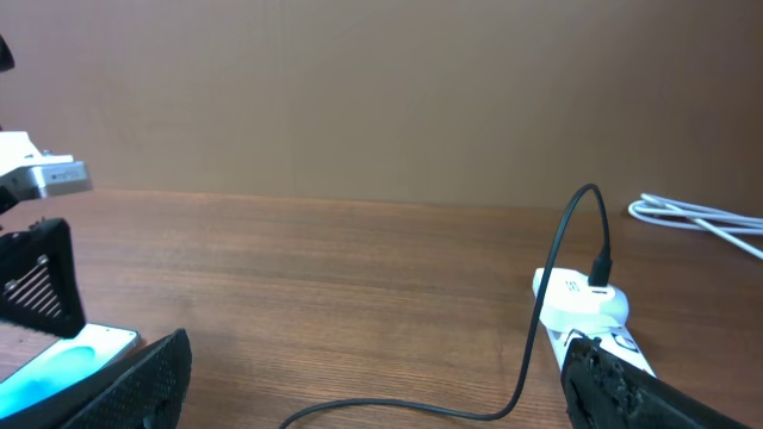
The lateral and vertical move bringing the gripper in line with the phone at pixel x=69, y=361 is 26 centimeters left and 18 centimeters down.
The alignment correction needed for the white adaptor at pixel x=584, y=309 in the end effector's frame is 17 centimeters right and 13 centimeters down.
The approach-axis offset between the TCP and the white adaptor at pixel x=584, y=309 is 19 centimeters.
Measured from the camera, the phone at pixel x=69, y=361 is 32 centimeters away.
